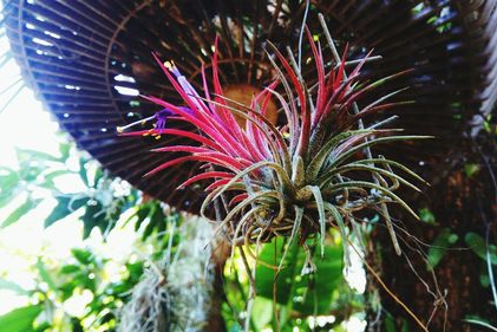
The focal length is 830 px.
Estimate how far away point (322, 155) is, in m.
0.669
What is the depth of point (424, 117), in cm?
85.1
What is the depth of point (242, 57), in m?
0.793
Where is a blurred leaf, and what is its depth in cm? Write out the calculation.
Pixel: (298, 281)
Opposite edges: (256, 273), (340, 280)
Size in pixels = √((340 − 256)² + (280 − 273)²) = 84 px
Real size ≈ 12.0 cm
Depth = focal length × real size ÷ size in pixels = 830 × 12.0 ÷ 84 = 118.6 cm
